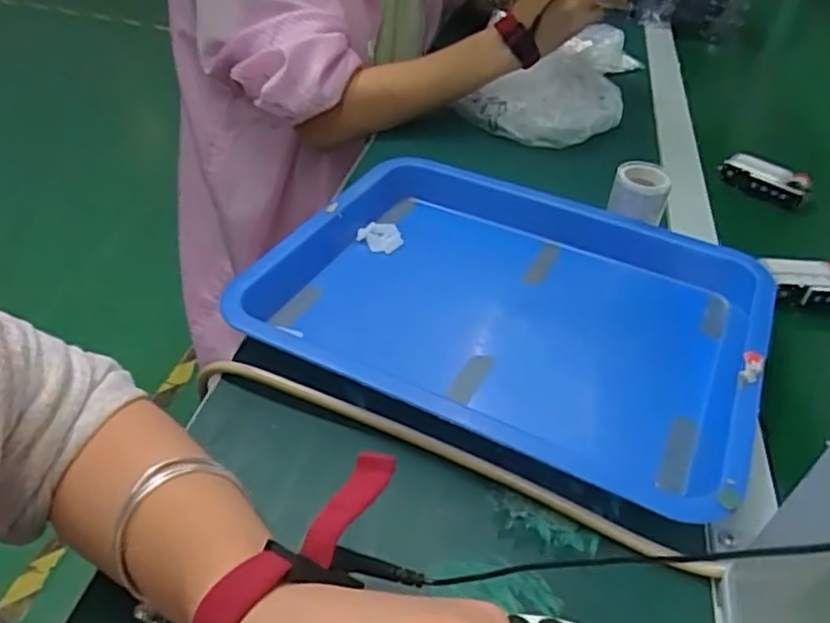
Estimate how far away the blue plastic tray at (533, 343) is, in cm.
46.2
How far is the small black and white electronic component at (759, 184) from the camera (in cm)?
64.4
